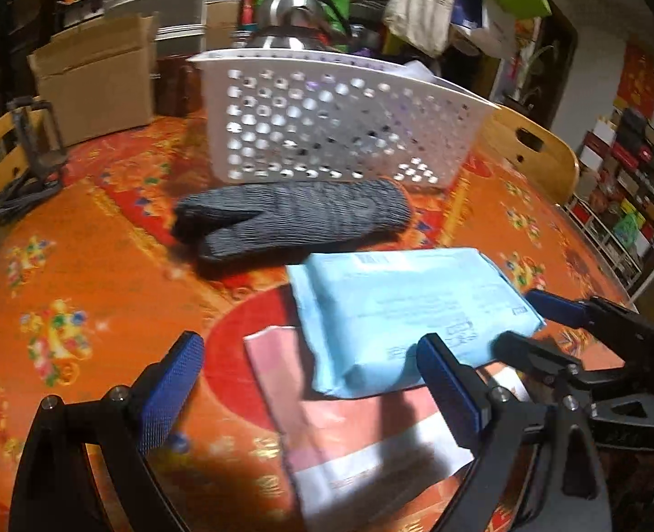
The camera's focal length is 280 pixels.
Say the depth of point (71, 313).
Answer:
approximately 13.5 cm
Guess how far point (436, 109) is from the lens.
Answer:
approximately 21.0 cm
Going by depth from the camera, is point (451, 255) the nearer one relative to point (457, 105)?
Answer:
yes
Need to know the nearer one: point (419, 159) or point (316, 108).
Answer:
point (316, 108)
